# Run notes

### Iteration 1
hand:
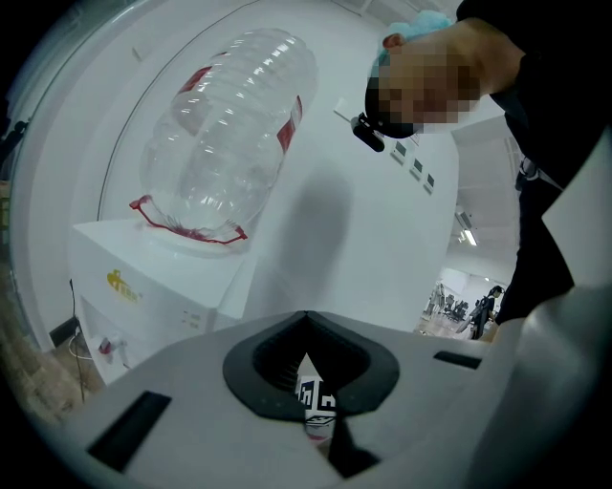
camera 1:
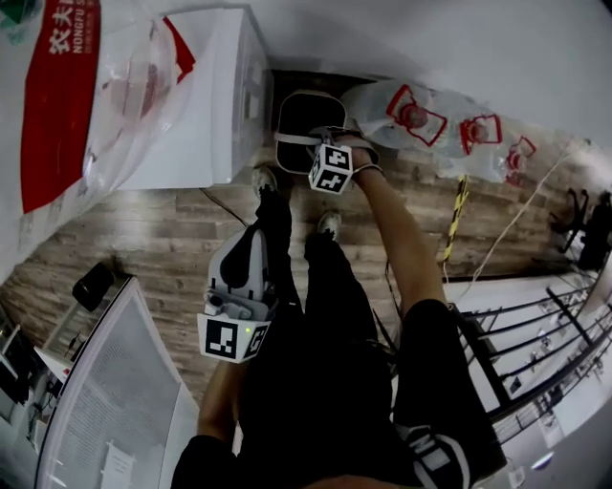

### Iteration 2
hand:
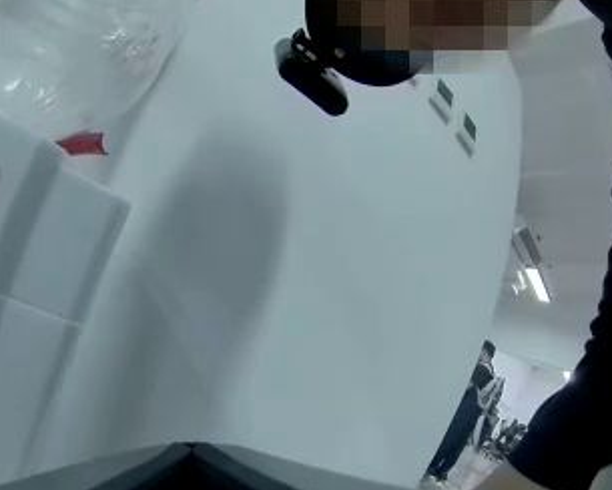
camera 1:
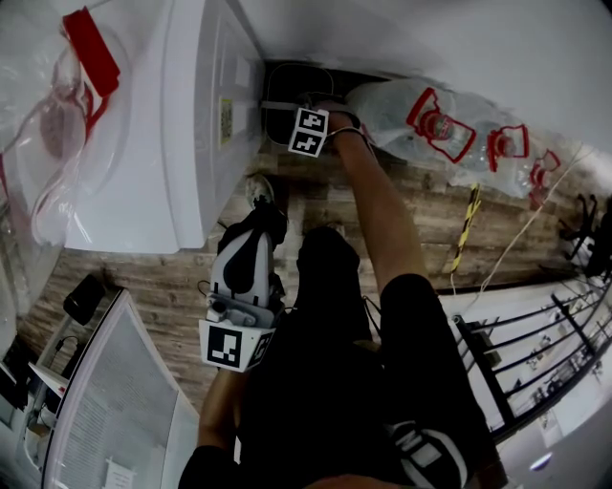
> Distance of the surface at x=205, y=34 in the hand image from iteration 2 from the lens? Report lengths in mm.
roughly 403 millimeters
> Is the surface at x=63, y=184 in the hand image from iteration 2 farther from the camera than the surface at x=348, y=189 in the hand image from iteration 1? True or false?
false
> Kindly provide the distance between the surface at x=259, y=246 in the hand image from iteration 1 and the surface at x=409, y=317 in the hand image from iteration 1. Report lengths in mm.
roughly 854 millimeters
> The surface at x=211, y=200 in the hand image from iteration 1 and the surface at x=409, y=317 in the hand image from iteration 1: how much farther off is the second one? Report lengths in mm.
roughly 391 millimeters
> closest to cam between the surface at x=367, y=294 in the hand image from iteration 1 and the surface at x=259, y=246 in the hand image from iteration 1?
the surface at x=259, y=246 in the hand image from iteration 1
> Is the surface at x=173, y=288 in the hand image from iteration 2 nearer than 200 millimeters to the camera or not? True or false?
false
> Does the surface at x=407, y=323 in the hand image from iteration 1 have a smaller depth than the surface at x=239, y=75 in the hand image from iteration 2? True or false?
false
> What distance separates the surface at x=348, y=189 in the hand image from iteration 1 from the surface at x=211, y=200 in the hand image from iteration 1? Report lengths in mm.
roughly 400 millimeters
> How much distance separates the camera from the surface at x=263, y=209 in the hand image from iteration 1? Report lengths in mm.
roughly 397 millimeters
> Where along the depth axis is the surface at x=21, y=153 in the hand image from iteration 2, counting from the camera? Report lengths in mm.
roughly 63 millimeters
